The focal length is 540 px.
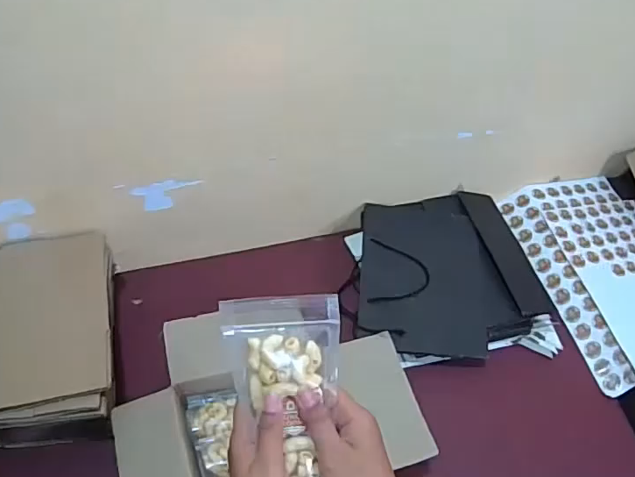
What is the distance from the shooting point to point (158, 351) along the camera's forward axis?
33.44 inches

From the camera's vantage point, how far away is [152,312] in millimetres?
890

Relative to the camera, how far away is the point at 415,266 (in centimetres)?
88.7

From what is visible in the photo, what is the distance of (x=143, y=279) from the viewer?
917 mm

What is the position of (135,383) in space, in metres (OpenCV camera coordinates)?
(-0.293, 0.230, 0.804)

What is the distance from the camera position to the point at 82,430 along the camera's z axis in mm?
643

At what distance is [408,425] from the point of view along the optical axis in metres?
0.660

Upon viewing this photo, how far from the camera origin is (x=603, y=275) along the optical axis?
915 millimetres

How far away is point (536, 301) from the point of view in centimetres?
87.9

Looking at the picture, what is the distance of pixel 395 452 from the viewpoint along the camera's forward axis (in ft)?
2.126

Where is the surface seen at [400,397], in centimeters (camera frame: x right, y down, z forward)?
(10.8, 20.7, 67.5)

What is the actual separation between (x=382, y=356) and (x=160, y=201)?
43.0 centimetres

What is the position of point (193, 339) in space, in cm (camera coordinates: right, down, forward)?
(-17.4, 14.0, 72.7)
